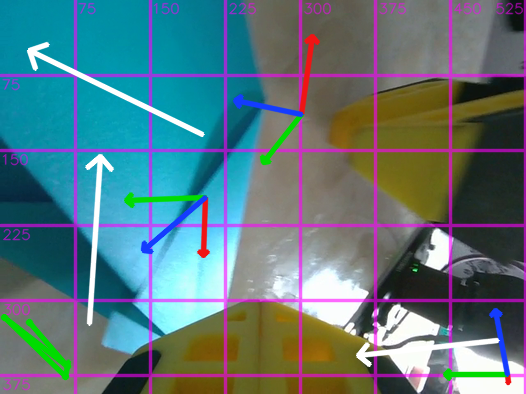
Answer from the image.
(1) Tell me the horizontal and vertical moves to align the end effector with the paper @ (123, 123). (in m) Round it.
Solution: 0.04 m left and 0.05 m up
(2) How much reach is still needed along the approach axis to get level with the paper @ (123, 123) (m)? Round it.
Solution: 0.03 m
